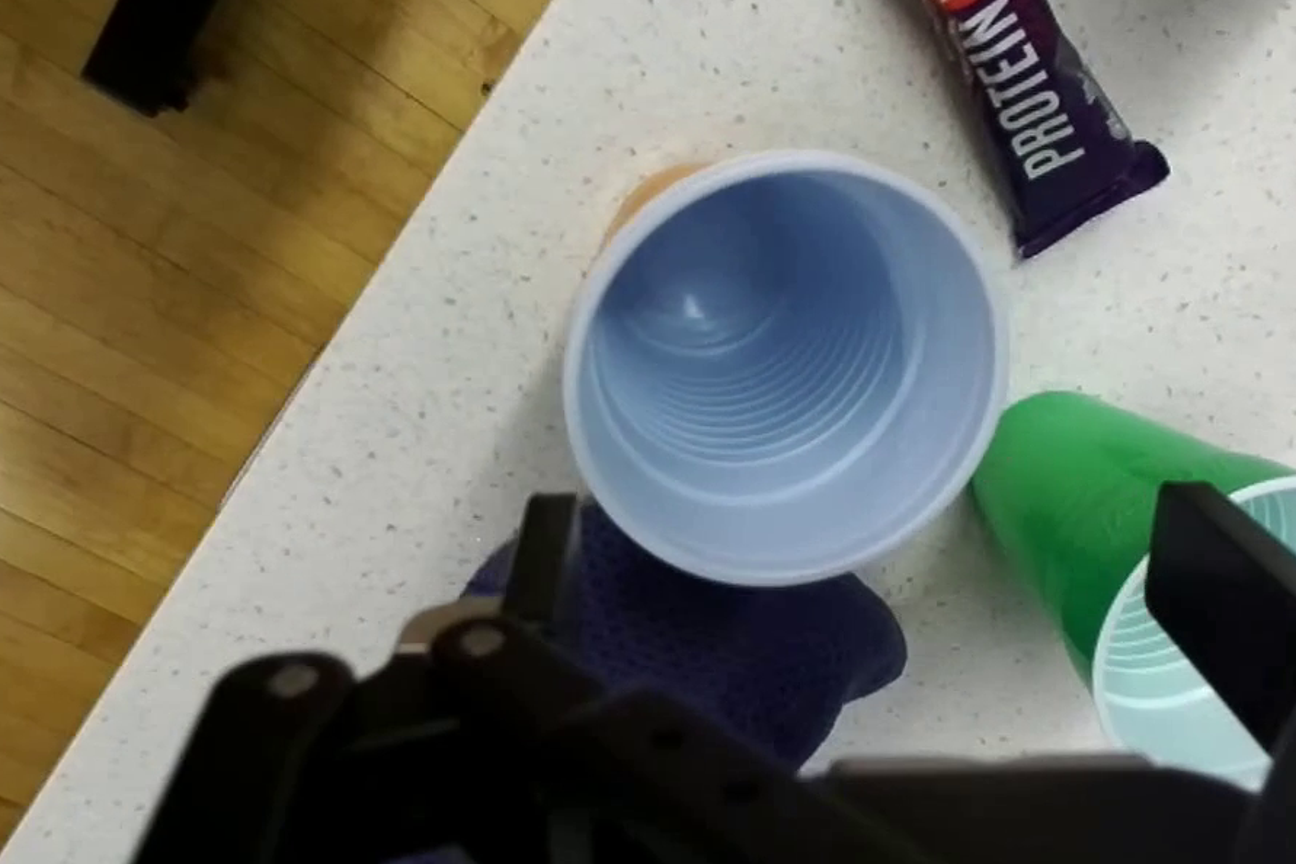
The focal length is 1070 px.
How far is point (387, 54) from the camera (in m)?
1.127
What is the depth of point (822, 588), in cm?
34.3
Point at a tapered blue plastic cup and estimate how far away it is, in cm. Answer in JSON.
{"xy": [783, 383], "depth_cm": 30.5}
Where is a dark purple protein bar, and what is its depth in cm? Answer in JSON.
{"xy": [1074, 162], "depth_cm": 31.5}
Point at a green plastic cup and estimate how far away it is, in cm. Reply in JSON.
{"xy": [1081, 463], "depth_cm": 31.5}
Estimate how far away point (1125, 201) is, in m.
0.326
